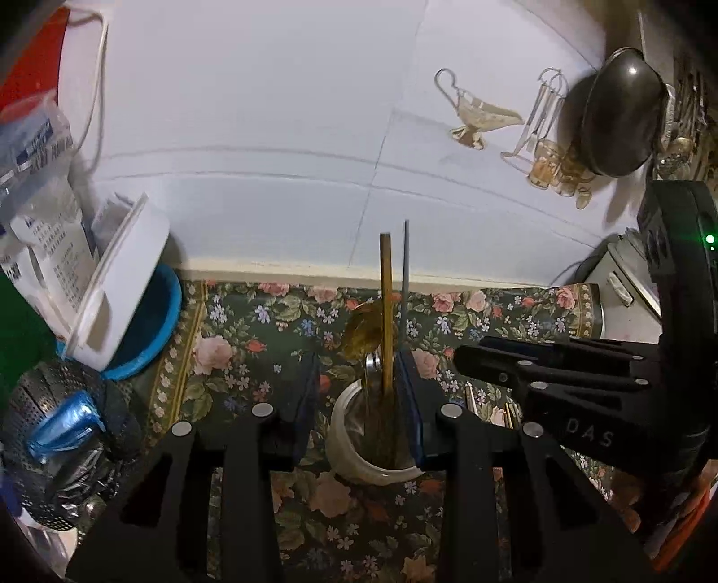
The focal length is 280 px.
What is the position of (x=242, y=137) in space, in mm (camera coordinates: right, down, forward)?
(-120, -156, 235)

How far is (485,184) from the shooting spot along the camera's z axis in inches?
12.66

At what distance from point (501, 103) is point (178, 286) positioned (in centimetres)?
43.9

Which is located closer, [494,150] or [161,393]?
[161,393]

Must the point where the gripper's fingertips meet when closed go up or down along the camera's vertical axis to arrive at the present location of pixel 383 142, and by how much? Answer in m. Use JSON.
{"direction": "up", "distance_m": 0.193}

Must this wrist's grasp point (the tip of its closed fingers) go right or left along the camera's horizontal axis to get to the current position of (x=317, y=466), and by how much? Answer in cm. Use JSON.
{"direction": "left", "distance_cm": 4.2}

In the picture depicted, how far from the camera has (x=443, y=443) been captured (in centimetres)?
6.6

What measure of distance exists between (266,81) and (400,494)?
0.432 m

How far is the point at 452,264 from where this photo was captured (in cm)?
42.0

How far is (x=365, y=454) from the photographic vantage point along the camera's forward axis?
0.601 feet

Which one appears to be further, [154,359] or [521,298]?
[521,298]

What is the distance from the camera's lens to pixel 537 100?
0.760ft

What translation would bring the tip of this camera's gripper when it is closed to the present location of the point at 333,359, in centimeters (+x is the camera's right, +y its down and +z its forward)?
(-3.2, 5.2, 19.9)

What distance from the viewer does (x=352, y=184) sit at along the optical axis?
0.982 ft

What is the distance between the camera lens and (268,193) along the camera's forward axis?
0.288 m

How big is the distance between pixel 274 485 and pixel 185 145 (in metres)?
0.358

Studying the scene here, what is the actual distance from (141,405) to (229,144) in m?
0.297

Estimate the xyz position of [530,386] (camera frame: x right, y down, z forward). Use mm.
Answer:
(68, 39, 89)

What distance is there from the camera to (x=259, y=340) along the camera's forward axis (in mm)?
322

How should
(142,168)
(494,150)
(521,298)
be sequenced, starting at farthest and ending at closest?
(521,298) → (494,150) → (142,168)

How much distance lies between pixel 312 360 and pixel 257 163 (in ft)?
0.787

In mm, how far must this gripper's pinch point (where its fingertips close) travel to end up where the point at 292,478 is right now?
184

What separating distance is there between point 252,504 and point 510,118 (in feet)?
1.280

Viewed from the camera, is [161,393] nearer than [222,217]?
Yes

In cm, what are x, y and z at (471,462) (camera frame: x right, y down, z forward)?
(2.7, 4.3, 5.4)

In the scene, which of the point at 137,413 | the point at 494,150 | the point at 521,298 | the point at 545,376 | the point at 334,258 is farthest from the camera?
the point at 521,298

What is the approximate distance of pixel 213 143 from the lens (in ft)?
0.754
